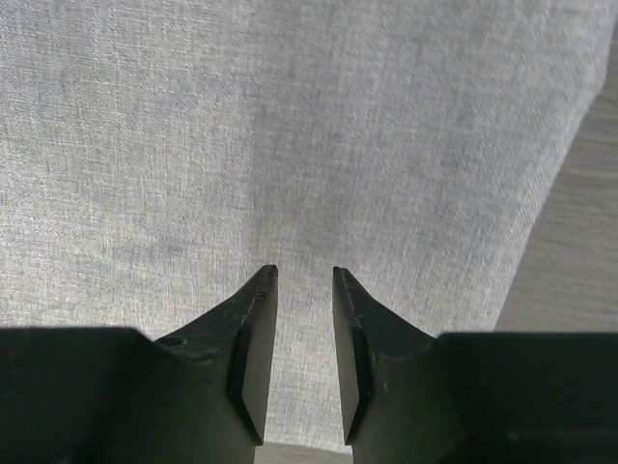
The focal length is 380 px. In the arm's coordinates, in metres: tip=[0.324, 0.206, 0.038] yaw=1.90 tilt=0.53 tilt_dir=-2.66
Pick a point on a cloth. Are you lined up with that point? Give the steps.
Cloth: at (191, 144)
Where the gripper would land: (308, 256)
Gap right in the image: about -0.047 m
Gap up in the image: about 0.048 m
Image right, in the arm's axes = (cos(yaw), sin(yaw)) = (cos(1.90), sin(1.90)) = (-0.323, 0.946)
Image up, in the arm's axes = (-sin(yaw), cos(yaw)) = (-0.946, -0.323)
Move = gap right * image right + gap up * image up = -0.047 * (-0.323, 0.946) + 0.048 * (-0.946, -0.323) = (-0.030, -0.060) m
New position = tip + move = (0.324, 0.206) + (-0.030, -0.060) = (0.294, 0.146) m
Length of the move = sqrt((-0.030)^2 + (-0.060)^2) = 0.067 m
Lined up (within 0.02 m)? 0.067 >= 0.02, so no
